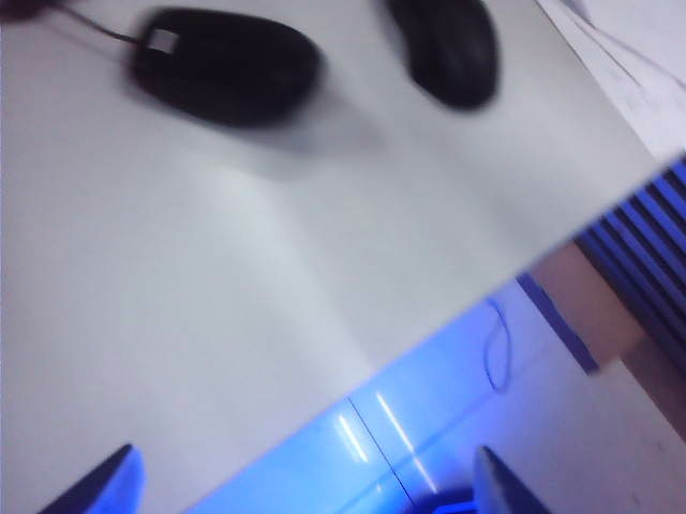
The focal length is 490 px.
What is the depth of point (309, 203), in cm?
28.6
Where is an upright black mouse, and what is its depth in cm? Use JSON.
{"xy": [447, 48], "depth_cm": 31.7}
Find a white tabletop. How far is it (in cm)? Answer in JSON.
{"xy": [215, 321], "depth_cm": 24.9}
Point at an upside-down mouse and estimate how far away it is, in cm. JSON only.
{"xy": [224, 65], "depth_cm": 26.6}
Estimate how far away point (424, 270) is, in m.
0.285
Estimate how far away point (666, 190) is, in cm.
101.9
